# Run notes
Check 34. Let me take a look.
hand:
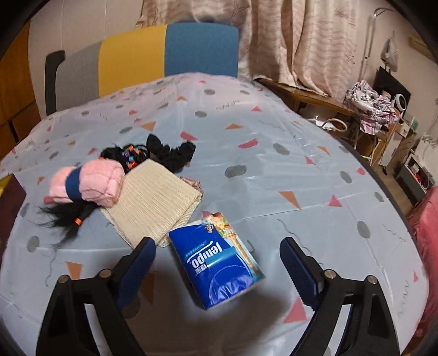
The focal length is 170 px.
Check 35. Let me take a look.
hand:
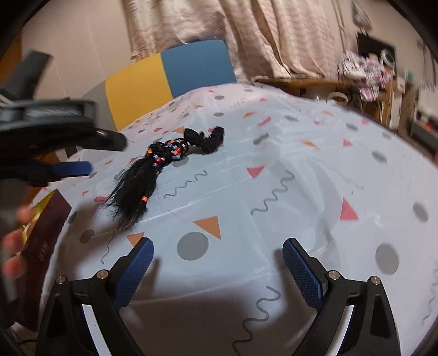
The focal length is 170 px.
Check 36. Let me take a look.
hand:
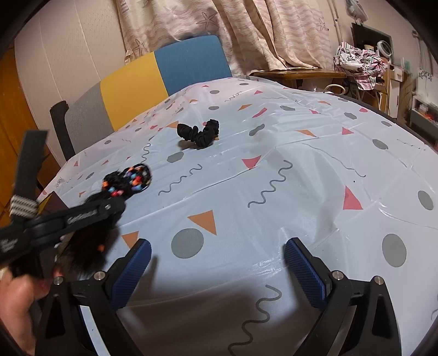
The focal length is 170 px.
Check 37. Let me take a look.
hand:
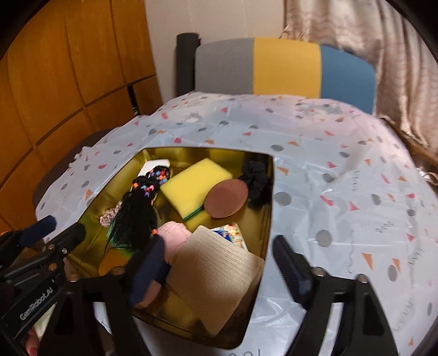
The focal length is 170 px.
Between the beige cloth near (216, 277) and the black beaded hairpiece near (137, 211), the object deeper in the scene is the black beaded hairpiece.
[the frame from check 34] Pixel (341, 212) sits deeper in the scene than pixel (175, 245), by 6 cm.
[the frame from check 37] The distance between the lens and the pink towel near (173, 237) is 19 cm.
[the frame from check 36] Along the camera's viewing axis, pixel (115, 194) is 19 cm out.
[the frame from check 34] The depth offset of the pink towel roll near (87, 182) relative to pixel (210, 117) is -20 cm.
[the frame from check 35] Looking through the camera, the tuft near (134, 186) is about 22 cm away.
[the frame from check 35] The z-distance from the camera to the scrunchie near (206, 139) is 26 cm.
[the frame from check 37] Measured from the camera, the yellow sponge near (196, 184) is 26 cm away.
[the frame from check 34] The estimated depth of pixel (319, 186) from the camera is 22 cm.
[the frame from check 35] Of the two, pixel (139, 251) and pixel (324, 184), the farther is pixel (324, 184).
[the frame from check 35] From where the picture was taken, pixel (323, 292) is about 6 cm away.
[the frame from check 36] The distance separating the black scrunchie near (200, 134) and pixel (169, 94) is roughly 73 cm.
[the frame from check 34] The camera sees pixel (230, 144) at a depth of 27 cm.
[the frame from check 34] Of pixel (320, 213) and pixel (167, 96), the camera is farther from pixel (167, 96).
